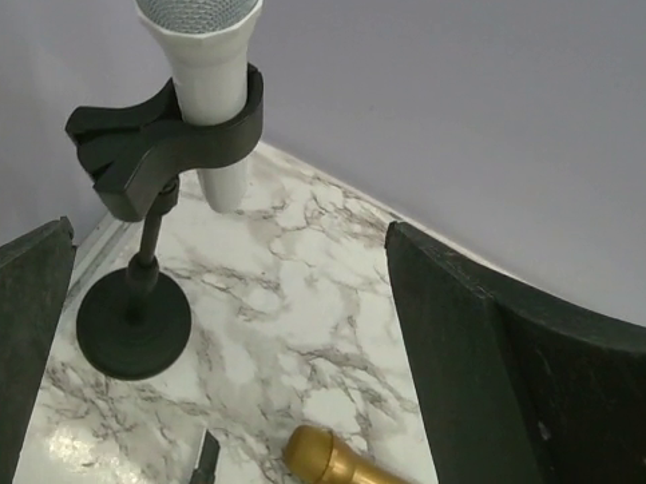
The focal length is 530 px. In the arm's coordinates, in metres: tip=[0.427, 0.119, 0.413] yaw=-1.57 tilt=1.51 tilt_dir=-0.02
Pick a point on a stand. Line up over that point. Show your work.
Stand: pixel (133, 326)
Where the gripper would land: (138, 448)
Gap right in the image ≈ -0.018 m
Gap up in the image ≈ 0.101 m
Image right, in the arm's axes = (cos(yaw), sin(yaw)) = (cos(-1.57), sin(-1.57)) = (0.001, -1.000)
Image up, in the arm's axes = (-sin(yaw), cos(yaw)) = (1.000, 0.001)
Move = gap right * image right + gap up * image up = -0.018 * (0.001, -1.000) + 0.101 * (1.000, 0.001) = (0.101, 0.018) m
Target = tip + move = (0.427, 0.119) + (0.101, 0.018) = (0.528, 0.137) m
Distance to move = sqrt(0.101^2 + 0.018^2) = 0.103 m
Already lined up (within 0.02 m)? 0.103 >= 0.02, so no
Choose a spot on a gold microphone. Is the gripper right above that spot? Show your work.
Gold microphone: pixel (317, 456)
Where the gripper would land: (138, 448)
Gap right in the image ≈ 0.148 m
Gap up in the image ≈ -0.008 m
Image right, in the arm's axes = (cos(yaw), sin(yaw)) = (cos(-1.57), sin(-1.57)) = (0.001, -1.000)
Image up, in the arm's axes = (-sin(yaw), cos(yaw)) = (1.000, 0.001)
Move = gap right * image right + gap up * image up = 0.148 * (0.001, -1.000) + (-0.008) * (1.000, 0.001) = (-0.008, -0.148) m
Target = tip + move = (0.427, 0.119) + (-0.008, -0.148) = (0.419, -0.029) m
Distance to move = sqrt((-0.008)^2 + (-0.148)^2) = 0.148 m
Lined up (within 0.02 m)? 0.148 >= 0.02, so no
